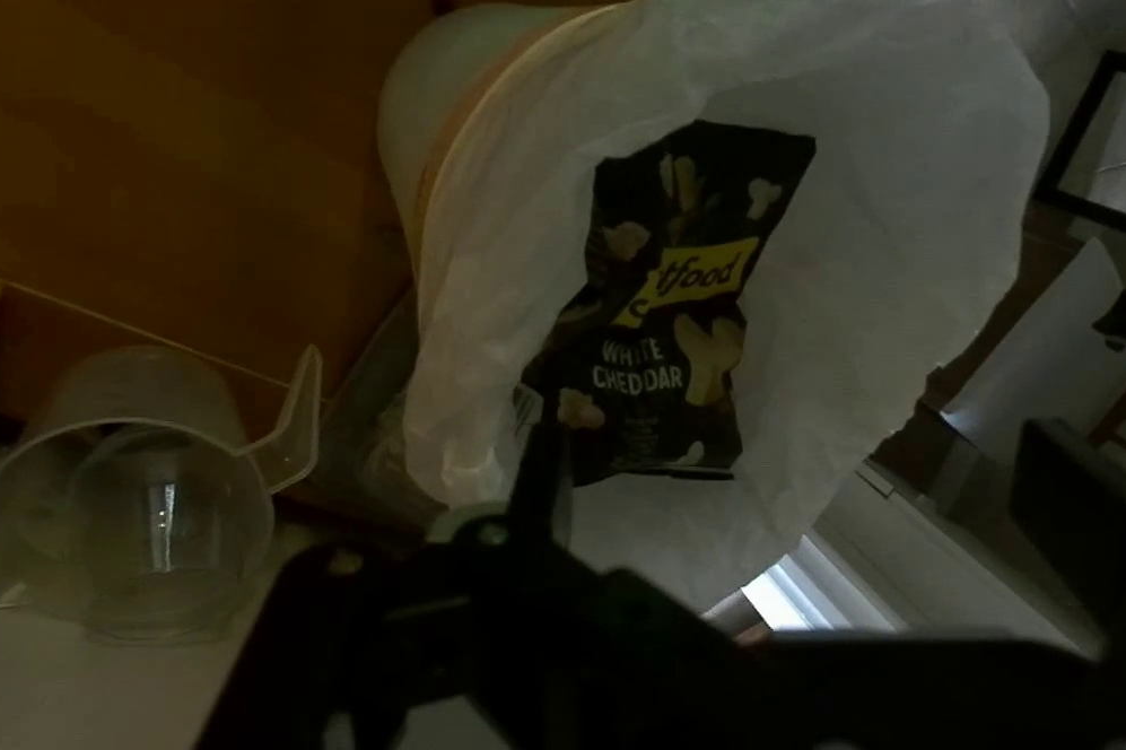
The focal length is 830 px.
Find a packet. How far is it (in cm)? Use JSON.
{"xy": [663, 322], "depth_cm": 35.5}
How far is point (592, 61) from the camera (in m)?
0.23
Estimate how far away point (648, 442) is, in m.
0.37
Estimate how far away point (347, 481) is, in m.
0.60
